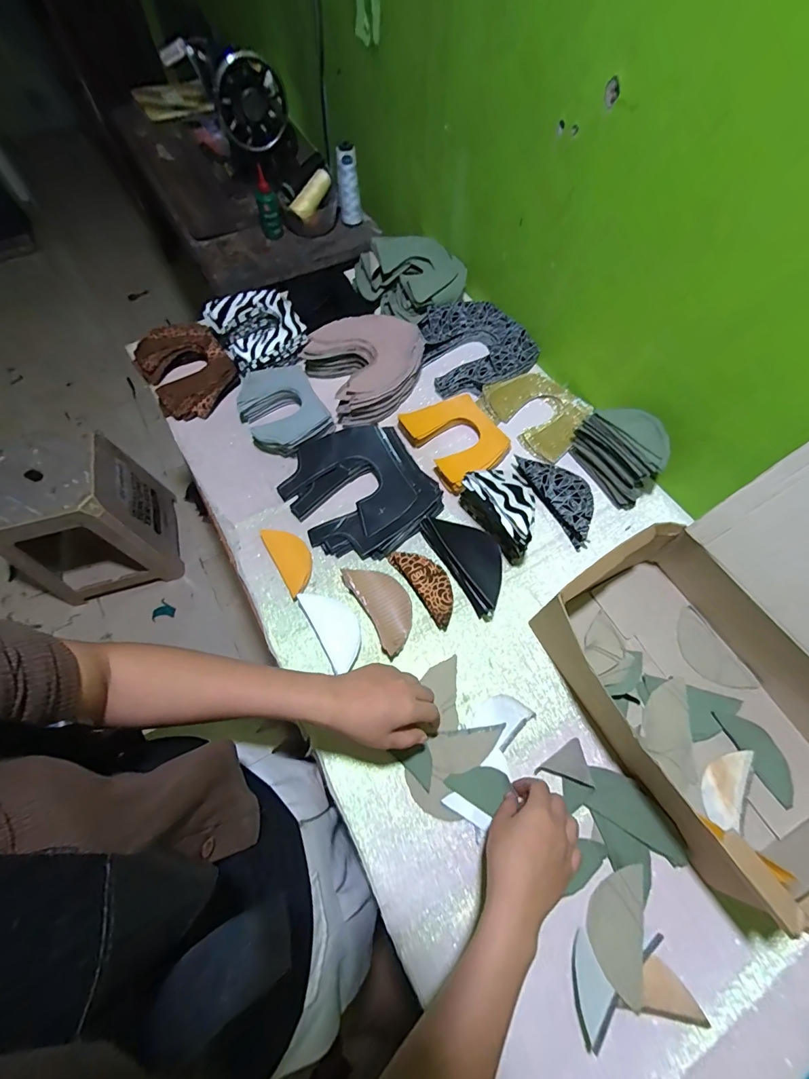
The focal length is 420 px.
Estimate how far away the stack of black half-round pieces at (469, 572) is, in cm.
55.9
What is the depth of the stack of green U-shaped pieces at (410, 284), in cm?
76.7
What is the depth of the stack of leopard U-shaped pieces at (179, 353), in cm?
70.4
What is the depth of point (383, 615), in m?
0.526
